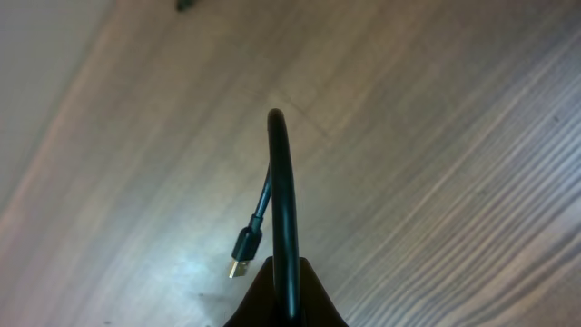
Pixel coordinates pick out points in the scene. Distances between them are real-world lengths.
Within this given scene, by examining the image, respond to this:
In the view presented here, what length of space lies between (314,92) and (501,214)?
0.799 ft

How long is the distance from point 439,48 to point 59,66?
1.744 ft

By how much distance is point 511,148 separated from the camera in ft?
0.992

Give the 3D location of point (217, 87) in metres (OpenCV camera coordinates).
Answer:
(-0.094, -0.101, 0.396)

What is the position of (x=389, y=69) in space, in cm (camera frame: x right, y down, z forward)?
(11.6, -10.6, 33.4)

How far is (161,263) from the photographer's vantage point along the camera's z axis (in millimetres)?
426

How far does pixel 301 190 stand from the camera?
36.6 cm

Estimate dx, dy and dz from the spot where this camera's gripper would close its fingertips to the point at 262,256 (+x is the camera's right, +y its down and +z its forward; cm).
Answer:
(-3.2, 8.7, 28.6)

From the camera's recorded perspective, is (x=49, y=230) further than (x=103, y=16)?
Yes

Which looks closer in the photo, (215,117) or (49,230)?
(215,117)

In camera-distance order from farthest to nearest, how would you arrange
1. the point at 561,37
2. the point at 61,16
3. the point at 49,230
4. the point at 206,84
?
the point at 49,230 > the point at 61,16 > the point at 206,84 > the point at 561,37

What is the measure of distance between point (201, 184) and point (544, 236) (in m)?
0.398

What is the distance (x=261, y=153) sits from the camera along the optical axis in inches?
14.94

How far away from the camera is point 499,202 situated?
1.006 ft

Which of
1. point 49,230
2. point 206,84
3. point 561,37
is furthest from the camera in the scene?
point 49,230

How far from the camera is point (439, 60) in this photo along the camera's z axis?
0.319m

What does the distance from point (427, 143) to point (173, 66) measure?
34.7cm

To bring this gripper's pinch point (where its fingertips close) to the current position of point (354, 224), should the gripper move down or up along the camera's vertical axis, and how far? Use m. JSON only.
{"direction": "down", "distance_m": 0.039}

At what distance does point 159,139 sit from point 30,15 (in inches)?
11.01

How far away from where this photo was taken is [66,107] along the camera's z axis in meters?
0.472

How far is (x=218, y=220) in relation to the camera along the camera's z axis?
1.308 ft

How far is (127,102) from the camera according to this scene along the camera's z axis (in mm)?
438

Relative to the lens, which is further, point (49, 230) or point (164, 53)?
point (49, 230)

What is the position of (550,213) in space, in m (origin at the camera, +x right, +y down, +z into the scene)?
(0.266, 0.052, 0.294)

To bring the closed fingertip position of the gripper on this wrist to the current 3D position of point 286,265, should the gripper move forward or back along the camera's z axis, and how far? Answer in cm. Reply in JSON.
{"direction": "back", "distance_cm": 2.4}

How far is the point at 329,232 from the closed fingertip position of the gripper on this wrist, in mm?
272

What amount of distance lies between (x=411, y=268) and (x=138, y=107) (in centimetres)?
42.5
